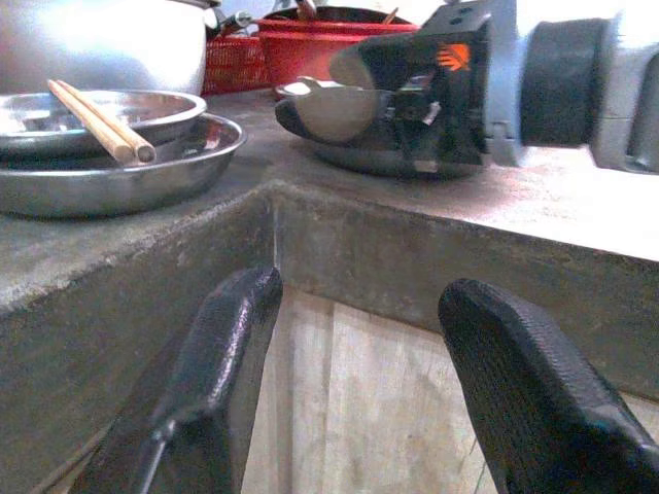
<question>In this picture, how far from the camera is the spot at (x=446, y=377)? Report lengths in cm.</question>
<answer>31.9</answer>
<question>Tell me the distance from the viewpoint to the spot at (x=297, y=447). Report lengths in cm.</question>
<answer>46.3</answer>
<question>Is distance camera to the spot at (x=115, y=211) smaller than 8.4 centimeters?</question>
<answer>No</answer>
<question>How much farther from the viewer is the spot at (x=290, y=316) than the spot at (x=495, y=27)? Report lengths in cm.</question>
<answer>20.6</answer>
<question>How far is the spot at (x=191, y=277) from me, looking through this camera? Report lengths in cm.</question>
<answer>22.4</answer>
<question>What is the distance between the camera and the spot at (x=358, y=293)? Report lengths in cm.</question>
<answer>29.0</answer>
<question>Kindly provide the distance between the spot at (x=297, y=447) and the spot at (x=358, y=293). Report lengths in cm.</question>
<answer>26.3</answer>
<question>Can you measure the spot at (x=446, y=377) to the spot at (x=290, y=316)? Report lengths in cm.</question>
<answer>13.5</answer>
